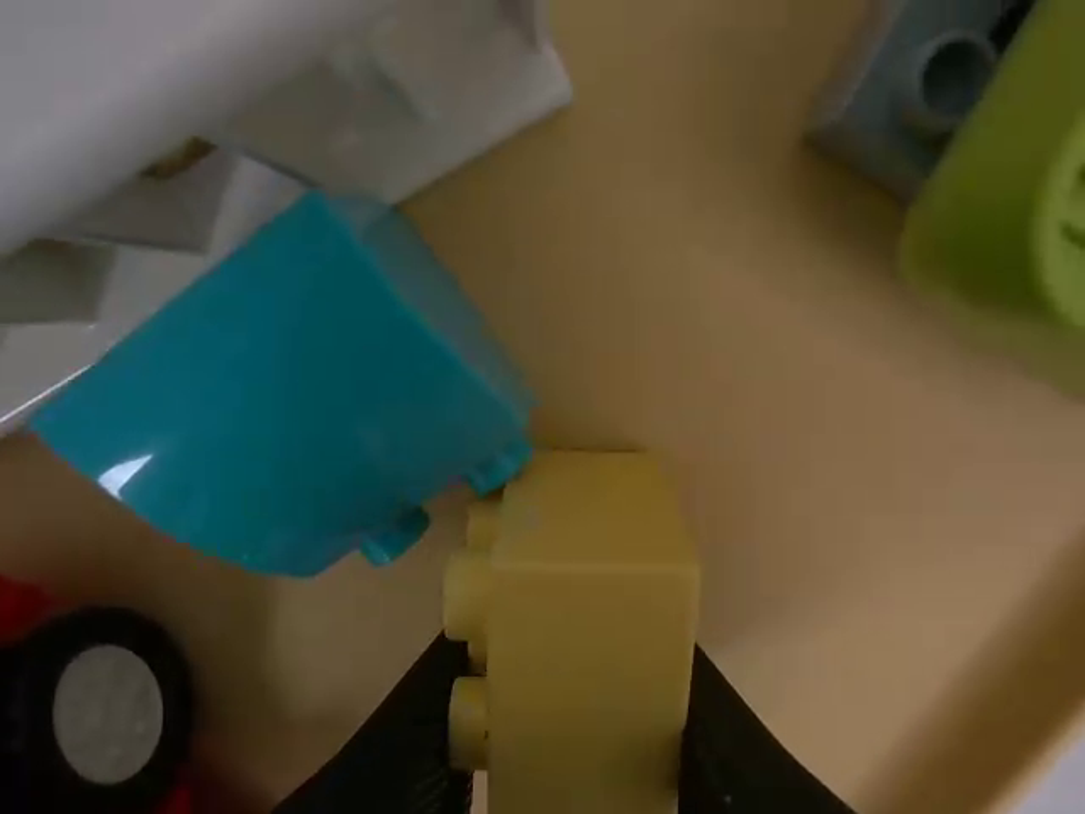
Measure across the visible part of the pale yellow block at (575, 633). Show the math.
True span ≈ 1.9 cm
Edge pixels: (485, 633), (694, 633)
Span in pixels = 694 - 485 = 209 px
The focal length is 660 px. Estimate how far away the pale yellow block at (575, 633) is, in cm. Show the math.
Depth = focal length × true span / span in pixels = 660 × 1.9 / 209 = 6.0 cm
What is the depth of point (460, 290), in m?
0.082
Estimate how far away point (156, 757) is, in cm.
8.7
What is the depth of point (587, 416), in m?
0.090
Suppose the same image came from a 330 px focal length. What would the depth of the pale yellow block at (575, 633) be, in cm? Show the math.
Depth = focal length × true span / span in pixels = 330 × 1.9 / 209 = 3.0 cm
